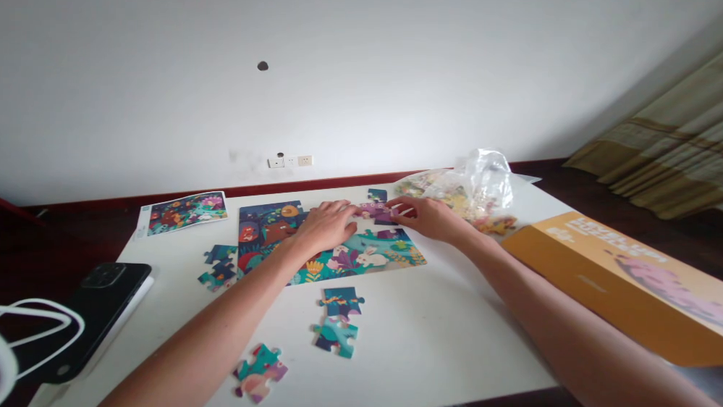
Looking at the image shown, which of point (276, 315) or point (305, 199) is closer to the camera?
point (276, 315)

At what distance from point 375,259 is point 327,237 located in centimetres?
10.2

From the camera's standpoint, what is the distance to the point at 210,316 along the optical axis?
0.742 ft

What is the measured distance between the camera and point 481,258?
349 mm

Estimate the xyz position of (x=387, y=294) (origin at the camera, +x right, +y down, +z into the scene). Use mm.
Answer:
(35, 176, 353)

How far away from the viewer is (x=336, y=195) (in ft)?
1.726

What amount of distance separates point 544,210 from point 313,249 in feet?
1.622

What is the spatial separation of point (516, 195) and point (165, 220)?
0.742 meters

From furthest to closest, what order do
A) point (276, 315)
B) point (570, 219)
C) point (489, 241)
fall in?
1. point (570, 219)
2. point (489, 241)
3. point (276, 315)

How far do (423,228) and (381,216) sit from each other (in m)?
0.089

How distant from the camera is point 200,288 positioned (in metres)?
0.305

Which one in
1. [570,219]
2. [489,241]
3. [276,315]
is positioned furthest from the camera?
[570,219]

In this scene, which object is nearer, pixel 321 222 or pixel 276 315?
pixel 276 315

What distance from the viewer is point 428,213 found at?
39.8 cm

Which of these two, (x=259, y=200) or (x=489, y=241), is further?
(x=259, y=200)

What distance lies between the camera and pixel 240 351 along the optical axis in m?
0.239

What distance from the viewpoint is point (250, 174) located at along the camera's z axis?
1.255 meters

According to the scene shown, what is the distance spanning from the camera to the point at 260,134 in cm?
116.5

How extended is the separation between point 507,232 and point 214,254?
1.764 feet

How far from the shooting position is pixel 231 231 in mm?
397

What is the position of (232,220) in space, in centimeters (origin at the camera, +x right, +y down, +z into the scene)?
(-26.5, 4.6, 41.8)

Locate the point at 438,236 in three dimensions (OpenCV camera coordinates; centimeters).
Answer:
(11.3, 6.6, 38.6)

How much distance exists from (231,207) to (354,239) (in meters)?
0.281
